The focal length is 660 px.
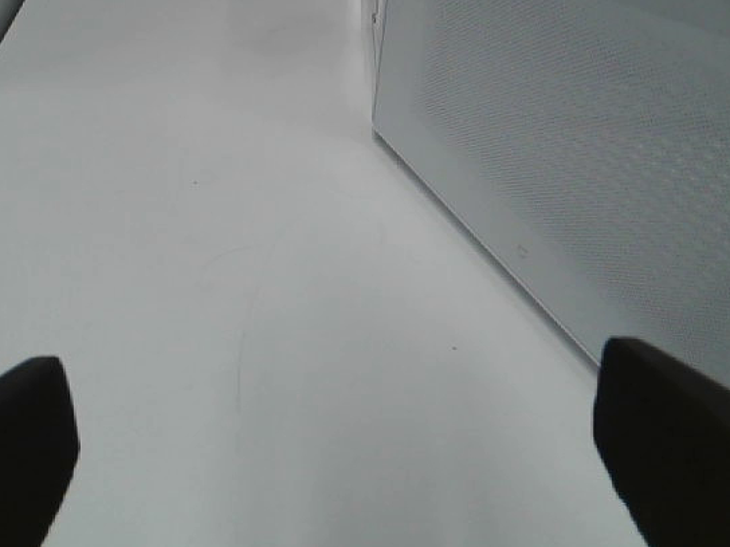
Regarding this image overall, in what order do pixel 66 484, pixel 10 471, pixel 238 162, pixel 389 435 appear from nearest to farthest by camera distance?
pixel 10 471, pixel 66 484, pixel 389 435, pixel 238 162

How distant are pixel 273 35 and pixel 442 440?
43.2cm

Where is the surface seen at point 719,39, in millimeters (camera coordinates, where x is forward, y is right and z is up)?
(276, 144, 95)

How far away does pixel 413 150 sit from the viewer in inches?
19.87

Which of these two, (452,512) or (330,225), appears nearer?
(452,512)

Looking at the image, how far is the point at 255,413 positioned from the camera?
386 millimetres

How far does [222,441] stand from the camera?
14.74 inches

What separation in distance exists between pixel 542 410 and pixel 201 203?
0.277 m

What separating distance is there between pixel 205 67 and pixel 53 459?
1.772 ft

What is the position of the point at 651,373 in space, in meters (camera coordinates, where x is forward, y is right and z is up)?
(0.108, 0.045, -0.016)

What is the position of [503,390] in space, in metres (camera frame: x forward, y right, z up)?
(0.410, 0.084, -0.071)

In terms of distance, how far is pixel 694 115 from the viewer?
0.978 feet

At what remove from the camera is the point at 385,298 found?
0.447 m

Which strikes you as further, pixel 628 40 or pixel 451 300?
pixel 451 300

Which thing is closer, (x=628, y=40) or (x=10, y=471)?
(x=10, y=471)

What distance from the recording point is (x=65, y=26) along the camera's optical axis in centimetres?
61.9

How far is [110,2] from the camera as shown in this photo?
25.65 inches

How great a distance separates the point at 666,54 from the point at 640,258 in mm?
106

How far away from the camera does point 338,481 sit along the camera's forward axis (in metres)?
0.366

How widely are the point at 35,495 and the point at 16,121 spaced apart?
50.9 cm

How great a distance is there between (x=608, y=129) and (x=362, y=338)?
0.620ft

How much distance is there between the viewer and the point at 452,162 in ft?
1.528

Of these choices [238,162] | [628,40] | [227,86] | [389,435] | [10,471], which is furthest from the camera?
[227,86]
